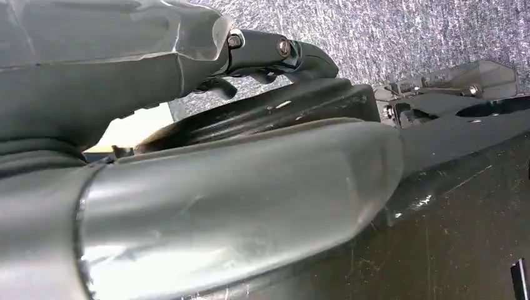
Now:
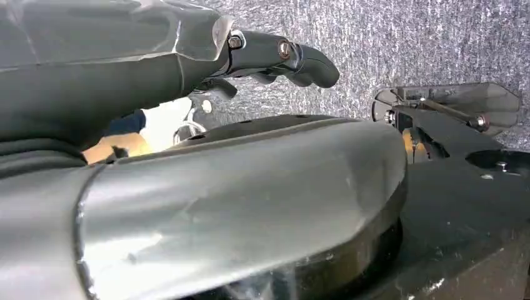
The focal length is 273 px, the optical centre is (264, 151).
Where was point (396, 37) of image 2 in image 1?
[379, 37]
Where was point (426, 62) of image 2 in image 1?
[413, 54]
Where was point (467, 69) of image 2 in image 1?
[453, 52]
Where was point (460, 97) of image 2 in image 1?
[453, 80]
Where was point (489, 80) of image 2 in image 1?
[478, 59]
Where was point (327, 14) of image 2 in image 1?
[309, 30]
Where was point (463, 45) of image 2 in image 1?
[444, 31]
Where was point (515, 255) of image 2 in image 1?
[508, 174]
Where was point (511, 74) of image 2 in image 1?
[498, 48]
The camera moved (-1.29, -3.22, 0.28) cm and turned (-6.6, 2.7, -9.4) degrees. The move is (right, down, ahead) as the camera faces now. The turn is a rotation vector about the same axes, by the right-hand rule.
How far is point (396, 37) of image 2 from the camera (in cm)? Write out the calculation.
Match in image 1: (379, 37)
Lens distortion: small
Without the rotation = (379, 37) rotated by (6.6, -2.7, 9.4) degrees = (390, 22)
Shift in y = 22 − 37 = -15 px
Pixels from centre = 22 − 151 = -129 px
Depth = (focal length × move down − pixels from centre × move ahead) / shift = (273 × (-3.22) − (-129) × 0.28) / (-15) = (-879.06 − (-36.12)) / (-15) = -842.94 / (-15) = 56.2 cm
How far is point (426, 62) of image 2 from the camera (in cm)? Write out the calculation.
Match in image 1: (413, 54)
Lens distortion: small
Without the rotation = (413, 54) rotated by (6.6, -2.7, 9.4) degrees = (419, 46)
Shift in y = 46 − 62 = -16 px
Pixels from centre = 46 − 151 = -105 px
Depth = (focal length × move down − pixels from centre × move ahead) / shift = (273 × (-3.22) − (-105) × 0.28) / (-16) = (-879.06 − (-29.4)) / (-16) = -849.66 / (-16) = 53.1 cm
